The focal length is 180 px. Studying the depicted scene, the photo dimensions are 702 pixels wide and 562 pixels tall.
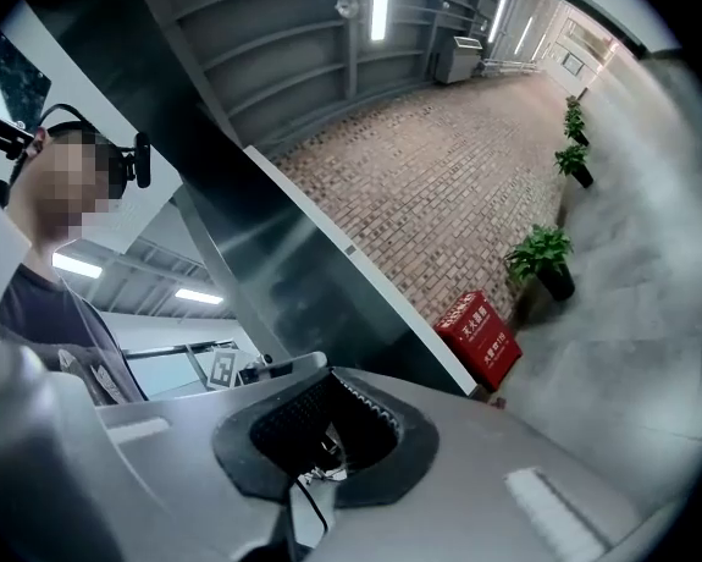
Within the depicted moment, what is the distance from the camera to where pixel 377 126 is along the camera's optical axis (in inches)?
65.58

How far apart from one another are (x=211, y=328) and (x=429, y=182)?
16.370ft

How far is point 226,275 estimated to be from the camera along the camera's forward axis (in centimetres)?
93.1

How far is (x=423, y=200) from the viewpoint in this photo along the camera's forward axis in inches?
57.76

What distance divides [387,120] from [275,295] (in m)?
2.26

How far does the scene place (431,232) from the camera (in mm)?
1407

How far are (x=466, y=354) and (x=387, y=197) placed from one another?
4.303 feet

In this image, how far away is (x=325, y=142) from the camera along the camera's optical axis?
158.9cm

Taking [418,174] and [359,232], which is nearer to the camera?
[359,232]

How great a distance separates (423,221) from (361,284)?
3.285ft

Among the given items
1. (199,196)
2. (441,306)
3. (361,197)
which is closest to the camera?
(199,196)

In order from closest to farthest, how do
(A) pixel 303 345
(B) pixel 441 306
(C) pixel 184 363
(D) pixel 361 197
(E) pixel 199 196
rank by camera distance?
1. (A) pixel 303 345
2. (E) pixel 199 196
3. (B) pixel 441 306
4. (D) pixel 361 197
5. (C) pixel 184 363

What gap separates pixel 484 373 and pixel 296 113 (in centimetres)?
280.3

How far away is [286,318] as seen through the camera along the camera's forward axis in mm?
703

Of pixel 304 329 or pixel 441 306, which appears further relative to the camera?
pixel 441 306

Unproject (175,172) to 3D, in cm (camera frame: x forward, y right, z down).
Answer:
(94.4, -135.8, -85.7)

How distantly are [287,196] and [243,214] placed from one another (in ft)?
0.79

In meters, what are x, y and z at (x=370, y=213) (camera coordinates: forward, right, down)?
(1.422, 0.161, -0.541)

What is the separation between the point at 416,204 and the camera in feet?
4.78

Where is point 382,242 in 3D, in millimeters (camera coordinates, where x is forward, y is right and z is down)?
(1373, 242, -290)

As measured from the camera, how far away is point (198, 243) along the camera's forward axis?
3.191 feet

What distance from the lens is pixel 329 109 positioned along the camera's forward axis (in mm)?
1604

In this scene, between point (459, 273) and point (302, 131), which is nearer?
point (459, 273)
